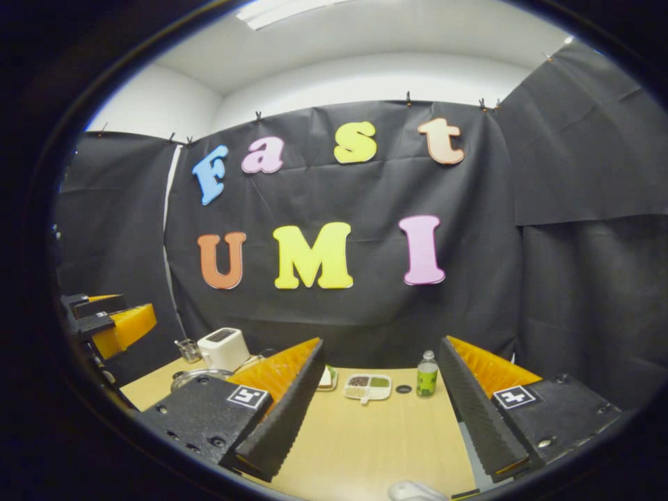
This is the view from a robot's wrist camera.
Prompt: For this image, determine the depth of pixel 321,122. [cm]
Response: about 98.8 cm

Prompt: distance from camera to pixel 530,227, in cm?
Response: about 62.9 cm

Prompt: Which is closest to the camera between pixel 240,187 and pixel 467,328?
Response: pixel 467,328

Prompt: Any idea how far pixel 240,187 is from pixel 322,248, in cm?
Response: about 56.7 cm

